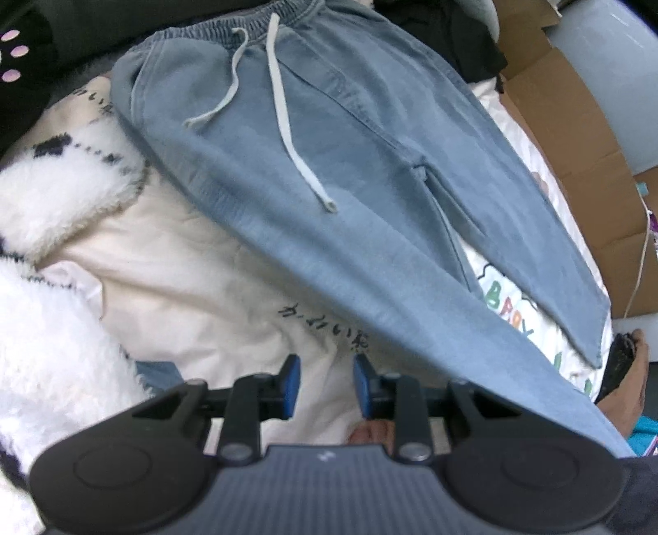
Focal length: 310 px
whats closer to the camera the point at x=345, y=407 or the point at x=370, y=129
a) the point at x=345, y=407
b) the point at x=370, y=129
a
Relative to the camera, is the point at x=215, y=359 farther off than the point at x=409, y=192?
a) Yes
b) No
b
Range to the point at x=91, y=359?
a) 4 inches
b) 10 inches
a
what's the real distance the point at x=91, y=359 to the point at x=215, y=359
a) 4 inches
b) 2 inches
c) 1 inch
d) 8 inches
a
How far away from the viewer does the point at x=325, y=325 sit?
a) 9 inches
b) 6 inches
a
